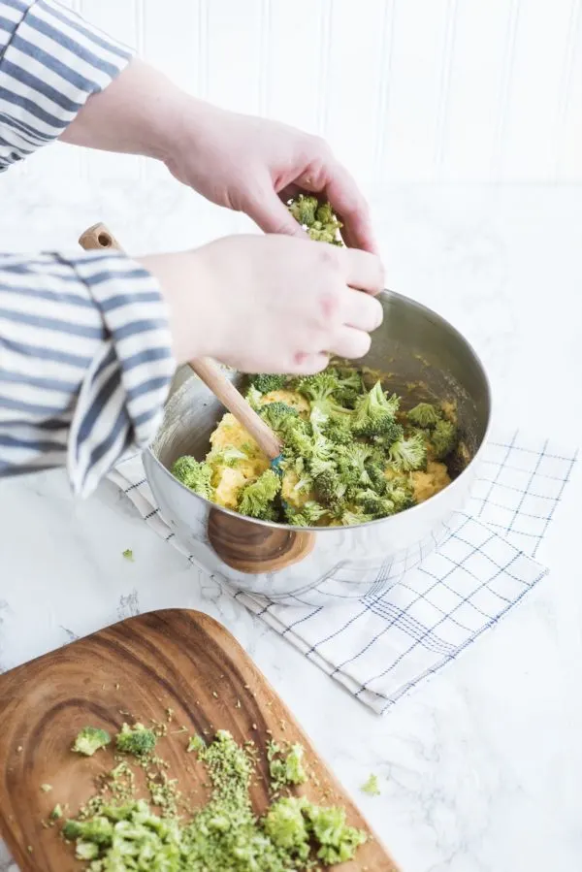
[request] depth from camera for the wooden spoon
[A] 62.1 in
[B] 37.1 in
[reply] B
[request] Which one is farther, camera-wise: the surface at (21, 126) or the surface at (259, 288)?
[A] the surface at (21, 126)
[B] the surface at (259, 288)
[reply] A
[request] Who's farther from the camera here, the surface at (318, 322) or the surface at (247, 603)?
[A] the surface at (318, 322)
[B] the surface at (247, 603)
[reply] B
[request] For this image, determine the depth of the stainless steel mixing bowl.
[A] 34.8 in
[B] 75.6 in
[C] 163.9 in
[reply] A
